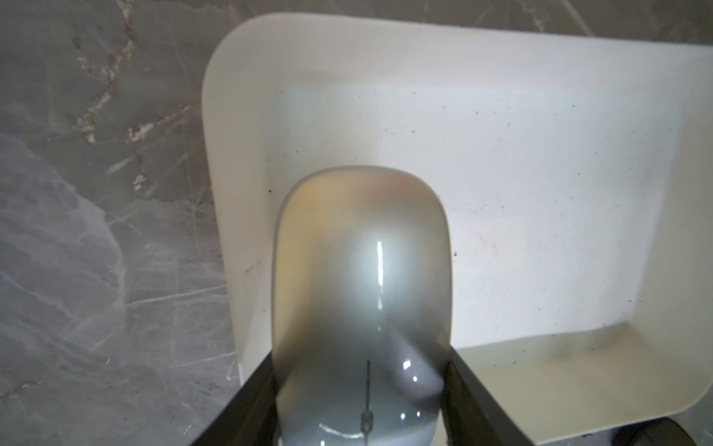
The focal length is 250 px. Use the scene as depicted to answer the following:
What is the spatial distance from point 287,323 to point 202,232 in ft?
0.257

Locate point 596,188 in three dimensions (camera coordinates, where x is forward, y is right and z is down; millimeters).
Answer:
(153, 147, -16)

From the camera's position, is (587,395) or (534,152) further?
(587,395)

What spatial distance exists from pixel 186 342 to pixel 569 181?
234 millimetres

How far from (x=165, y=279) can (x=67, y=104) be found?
0.080 meters

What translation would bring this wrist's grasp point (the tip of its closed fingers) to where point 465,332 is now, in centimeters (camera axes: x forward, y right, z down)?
(6.6, 7.0, 2.0)

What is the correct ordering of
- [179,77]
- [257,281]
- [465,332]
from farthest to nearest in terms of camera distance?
[465,332]
[257,281]
[179,77]

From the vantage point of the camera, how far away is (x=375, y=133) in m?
0.123

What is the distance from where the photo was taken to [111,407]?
0.440 feet

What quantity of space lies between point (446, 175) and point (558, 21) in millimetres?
92

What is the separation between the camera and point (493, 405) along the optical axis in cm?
6.5

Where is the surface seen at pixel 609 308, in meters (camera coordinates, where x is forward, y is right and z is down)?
(0.178, 0.180, 0.062)

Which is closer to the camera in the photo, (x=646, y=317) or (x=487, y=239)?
(x=487, y=239)

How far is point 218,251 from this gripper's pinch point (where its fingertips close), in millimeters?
84

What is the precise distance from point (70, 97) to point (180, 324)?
0.106 metres

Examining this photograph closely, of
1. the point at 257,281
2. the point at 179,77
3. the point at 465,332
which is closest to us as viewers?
the point at 179,77

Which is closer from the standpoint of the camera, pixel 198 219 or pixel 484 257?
pixel 198 219

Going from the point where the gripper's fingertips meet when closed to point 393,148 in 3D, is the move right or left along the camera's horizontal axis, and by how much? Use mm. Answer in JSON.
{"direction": "right", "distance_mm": 18}

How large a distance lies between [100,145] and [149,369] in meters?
0.109

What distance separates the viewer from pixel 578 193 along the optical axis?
151mm

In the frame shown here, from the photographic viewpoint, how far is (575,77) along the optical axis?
134mm

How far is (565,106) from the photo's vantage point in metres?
0.137

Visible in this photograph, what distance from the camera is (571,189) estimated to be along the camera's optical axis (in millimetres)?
150

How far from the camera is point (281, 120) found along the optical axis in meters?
0.116

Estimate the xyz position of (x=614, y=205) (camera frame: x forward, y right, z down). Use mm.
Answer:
(158, 163, -6)

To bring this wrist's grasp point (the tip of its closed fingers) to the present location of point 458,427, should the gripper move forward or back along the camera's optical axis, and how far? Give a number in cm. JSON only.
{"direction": "back", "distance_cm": 1.8}

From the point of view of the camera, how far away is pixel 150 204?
0.116 m
